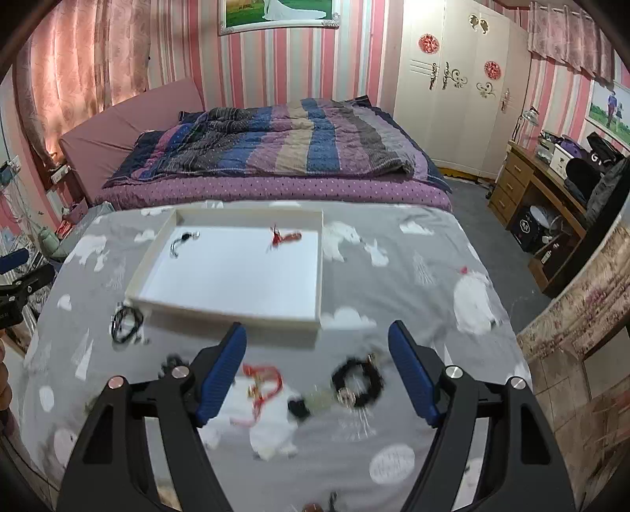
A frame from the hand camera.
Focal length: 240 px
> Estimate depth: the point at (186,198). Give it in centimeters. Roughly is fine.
112 centimeters
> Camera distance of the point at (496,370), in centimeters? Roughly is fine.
28 centimeters
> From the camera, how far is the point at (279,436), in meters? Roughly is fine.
0.23 meters
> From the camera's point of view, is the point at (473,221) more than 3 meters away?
no
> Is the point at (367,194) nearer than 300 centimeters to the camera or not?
yes
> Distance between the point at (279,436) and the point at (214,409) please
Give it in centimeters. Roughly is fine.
23 centimeters
